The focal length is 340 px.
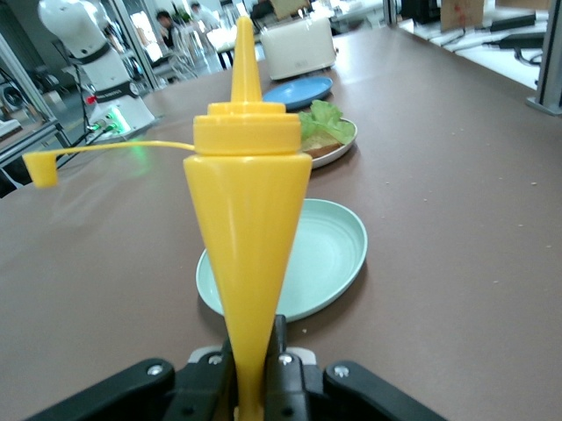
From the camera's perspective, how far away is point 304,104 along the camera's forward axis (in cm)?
84.9

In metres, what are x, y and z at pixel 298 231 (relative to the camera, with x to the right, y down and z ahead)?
(0.019, 0.026, 0.439)

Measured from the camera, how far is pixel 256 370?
11.9 cm

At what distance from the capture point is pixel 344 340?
30.2cm

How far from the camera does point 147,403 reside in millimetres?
102

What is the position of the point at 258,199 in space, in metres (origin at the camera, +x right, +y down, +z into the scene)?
(-0.007, -0.004, 0.102)

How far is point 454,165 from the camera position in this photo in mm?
483

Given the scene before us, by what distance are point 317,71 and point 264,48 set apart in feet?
0.62

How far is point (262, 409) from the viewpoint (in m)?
0.12

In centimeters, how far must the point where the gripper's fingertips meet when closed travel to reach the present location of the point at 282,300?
19.0

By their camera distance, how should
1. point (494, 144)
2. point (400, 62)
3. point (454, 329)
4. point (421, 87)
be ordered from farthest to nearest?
point (400, 62)
point (421, 87)
point (494, 144)
point (454, 329)

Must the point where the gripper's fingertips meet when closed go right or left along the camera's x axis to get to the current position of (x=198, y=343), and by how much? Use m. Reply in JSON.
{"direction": "left", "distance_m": 0.074}

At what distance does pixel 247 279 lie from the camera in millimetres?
106

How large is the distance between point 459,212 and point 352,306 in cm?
18.2

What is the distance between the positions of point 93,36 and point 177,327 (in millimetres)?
927

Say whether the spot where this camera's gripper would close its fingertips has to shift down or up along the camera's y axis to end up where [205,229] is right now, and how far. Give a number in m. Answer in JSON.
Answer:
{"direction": "up", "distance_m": 0.054}

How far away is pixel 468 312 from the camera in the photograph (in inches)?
11.53

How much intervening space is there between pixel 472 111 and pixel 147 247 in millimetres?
603

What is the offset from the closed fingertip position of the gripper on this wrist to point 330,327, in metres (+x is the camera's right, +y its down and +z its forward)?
(0.055, 0.048, 0.153)

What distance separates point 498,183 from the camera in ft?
1.39

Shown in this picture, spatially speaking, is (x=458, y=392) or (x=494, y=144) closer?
(x=458, y=392)

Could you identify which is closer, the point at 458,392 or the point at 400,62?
the point at 458,392

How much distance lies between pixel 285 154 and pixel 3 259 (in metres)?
0.71

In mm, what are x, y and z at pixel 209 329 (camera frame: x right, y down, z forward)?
(-77, 122, 352)

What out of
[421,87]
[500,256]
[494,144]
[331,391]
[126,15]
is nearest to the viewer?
[331,391]

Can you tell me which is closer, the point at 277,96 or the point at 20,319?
the point at 20,319

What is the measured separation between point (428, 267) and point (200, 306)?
0.25 meters
